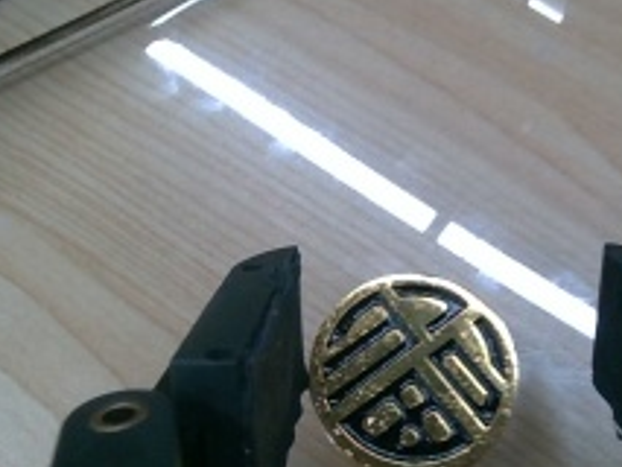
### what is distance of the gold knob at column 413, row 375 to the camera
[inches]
The gold knob at column 413, row 375 sits about 3.5 in away.

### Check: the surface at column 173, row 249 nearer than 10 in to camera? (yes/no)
Yes.

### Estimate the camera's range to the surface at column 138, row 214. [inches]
Roughly 5.9 in from the viewpoint.

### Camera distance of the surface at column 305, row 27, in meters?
Looks like 0.171 m.

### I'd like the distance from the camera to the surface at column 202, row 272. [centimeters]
It's roughly 14.2 cm from the lens.

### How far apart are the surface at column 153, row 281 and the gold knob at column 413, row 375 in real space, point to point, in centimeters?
About 7.2 cm.

